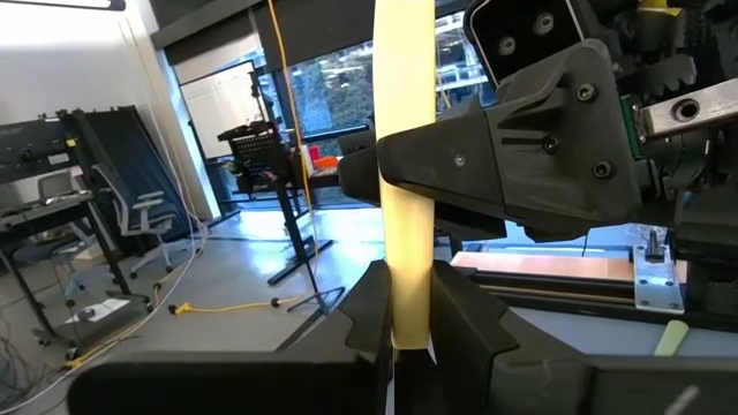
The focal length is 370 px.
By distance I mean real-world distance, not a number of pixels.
Q: Can you measure the spot at (125, 105) to the spot at (186, 274)? Use a full sentence.
A: The distance of the spot at (125, 105) from the spot at (186, 274) is about 7.4 feet.
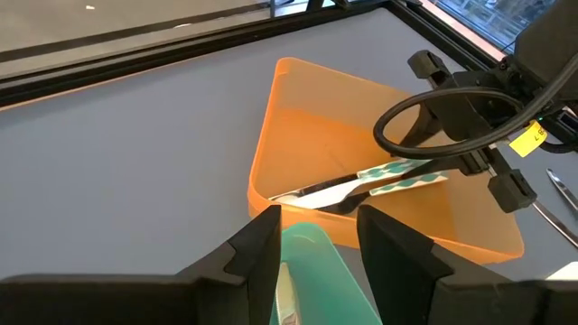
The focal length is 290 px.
Q: Can you measure the spot at (418, 167) to the spot at (145, 150)? Use a full sentence.
A: The distance of the spot at (418, 167) from the spot at (145, 150) is about 1.0 feet.
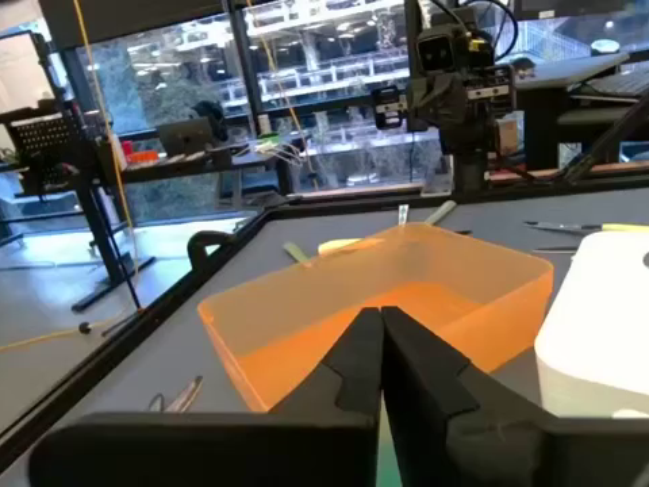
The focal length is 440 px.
Q: Can you measure the spot at (88, 349) to the spot at (85, 283)? Use a full sentence.
A: The distance of the spot at (88, 349) from the spot at (85, 283) is about 3.5 feet.
